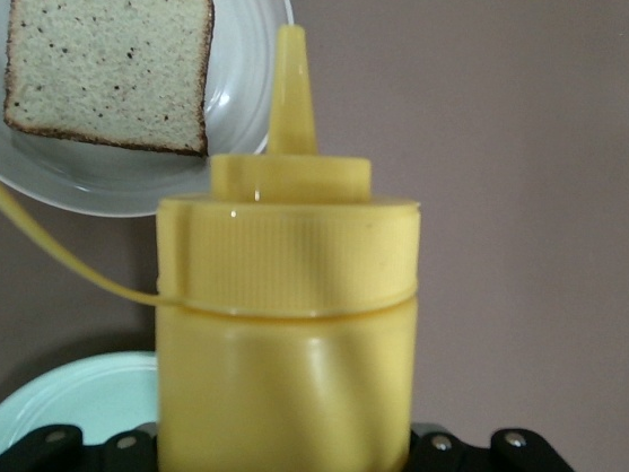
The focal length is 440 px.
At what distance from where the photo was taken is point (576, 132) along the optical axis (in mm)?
336

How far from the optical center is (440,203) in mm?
322

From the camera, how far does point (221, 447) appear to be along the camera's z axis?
8.4 cm

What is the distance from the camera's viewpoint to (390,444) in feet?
0.304

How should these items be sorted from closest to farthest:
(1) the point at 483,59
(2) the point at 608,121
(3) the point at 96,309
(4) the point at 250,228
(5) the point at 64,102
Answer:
(4) the point at 250,228, (5) the point at 64,102, (3) the point at 96,309, (1) the point at 483,59, (2) the point at 608,121

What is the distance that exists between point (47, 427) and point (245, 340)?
0.064 meters

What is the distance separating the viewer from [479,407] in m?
0.352

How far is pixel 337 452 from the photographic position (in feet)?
0.274

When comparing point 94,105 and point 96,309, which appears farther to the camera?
point 96,309

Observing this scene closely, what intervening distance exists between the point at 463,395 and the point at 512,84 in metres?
0.246

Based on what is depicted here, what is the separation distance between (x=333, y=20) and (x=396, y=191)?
0.122m

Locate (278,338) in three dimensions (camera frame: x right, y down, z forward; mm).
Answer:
(-6, 18, 78)

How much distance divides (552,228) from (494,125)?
9.8cm

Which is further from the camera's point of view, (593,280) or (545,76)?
(593,280)

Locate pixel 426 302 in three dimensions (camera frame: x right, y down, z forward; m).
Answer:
(0.085, 0.050, 0.330)

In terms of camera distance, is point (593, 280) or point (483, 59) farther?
point (593, 280)

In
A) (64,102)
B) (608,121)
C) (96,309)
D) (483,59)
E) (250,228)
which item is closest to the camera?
(250,228)

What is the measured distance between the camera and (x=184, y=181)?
0.889 feet

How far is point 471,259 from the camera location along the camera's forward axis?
1.091 feet

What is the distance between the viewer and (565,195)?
0.341 m

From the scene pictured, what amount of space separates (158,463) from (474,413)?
31.9 centimetres

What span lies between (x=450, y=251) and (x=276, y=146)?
0.514 feet

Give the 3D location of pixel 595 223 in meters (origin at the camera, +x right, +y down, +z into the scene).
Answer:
(0.233, -0.011, 0.351)
